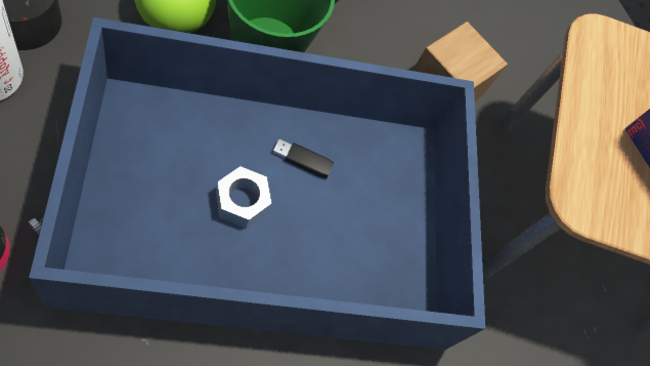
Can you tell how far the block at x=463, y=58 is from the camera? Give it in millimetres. The depth is 609 mm.
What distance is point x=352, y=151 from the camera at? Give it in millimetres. It's about 607 mm away.
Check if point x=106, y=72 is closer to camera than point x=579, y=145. no
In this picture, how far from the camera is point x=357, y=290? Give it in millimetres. The camera is 558 mm from point x=357, y=290.
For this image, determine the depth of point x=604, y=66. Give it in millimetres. Estimated at 513 mm.
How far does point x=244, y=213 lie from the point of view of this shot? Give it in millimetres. About 542 mm.
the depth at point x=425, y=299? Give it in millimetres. Point x=425, y=299 sits about 568 mm away.
